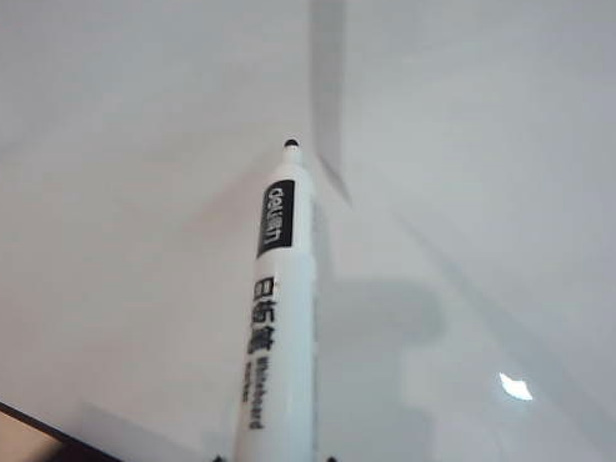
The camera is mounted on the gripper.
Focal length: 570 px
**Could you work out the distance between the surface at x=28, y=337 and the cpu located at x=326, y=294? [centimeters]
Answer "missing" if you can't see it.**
missing

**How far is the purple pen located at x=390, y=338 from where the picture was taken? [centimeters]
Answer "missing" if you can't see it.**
missing

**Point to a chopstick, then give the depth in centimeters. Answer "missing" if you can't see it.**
missing

